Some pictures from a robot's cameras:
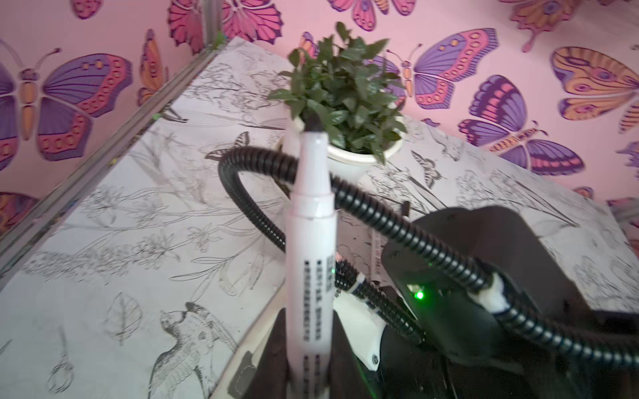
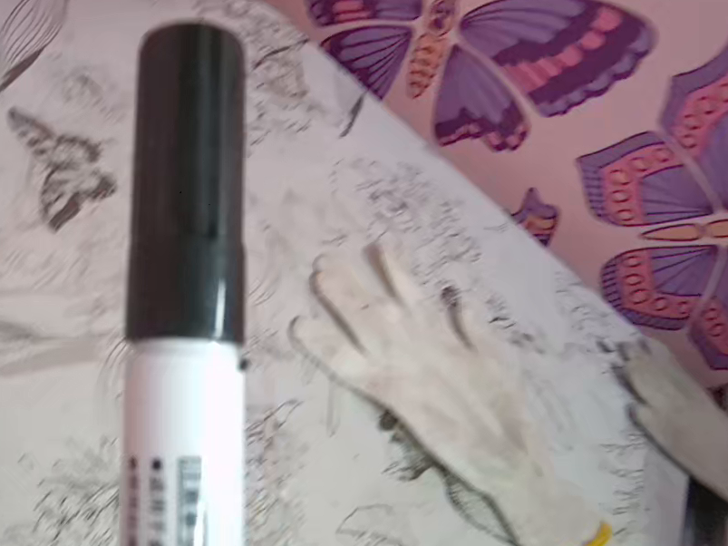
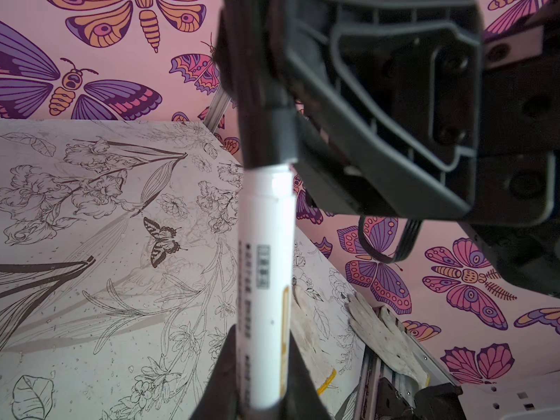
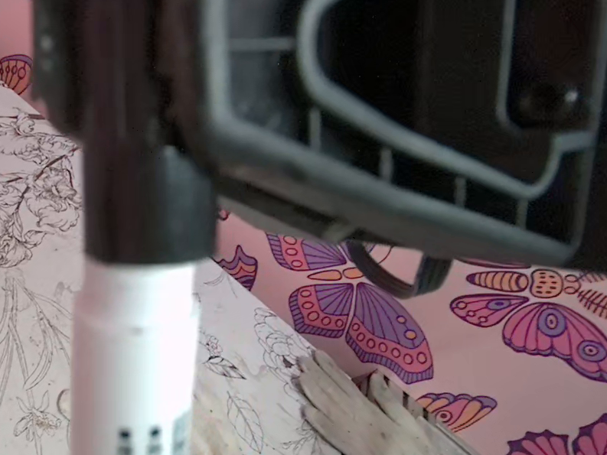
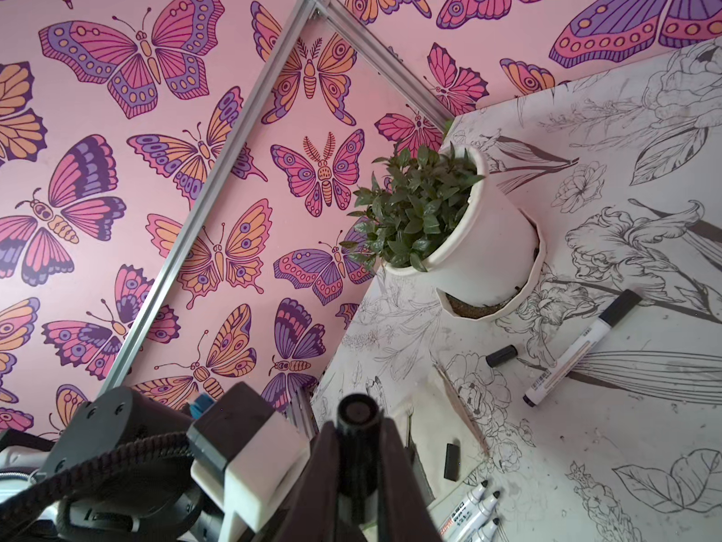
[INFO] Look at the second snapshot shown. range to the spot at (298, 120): 20.5 inches
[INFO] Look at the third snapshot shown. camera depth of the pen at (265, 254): 2.1 inches
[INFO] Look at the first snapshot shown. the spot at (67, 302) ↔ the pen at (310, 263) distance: 12.9 inches
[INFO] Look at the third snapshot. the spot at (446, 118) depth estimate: 3.2 inches
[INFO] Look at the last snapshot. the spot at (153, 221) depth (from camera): 23.4 inches
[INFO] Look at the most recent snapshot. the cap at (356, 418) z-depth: 3.3 inches
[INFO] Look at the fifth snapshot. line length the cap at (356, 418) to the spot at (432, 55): 26.8 inches
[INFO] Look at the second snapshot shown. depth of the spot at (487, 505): 14.3 inches
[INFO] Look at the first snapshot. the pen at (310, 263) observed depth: 2.2 inches
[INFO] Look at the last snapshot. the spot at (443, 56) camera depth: 22.8 inches
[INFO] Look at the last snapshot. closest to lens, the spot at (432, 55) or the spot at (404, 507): the spot at (404, 507)
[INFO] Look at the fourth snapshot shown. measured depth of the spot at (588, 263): 4.1 inches
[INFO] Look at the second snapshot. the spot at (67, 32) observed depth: 16.1 inches
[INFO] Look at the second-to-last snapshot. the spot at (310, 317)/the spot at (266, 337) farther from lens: the spot at (310, 317)
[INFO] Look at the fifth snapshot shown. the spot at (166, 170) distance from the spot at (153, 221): 3.8 inches
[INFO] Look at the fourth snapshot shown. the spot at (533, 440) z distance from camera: 29.7 inches
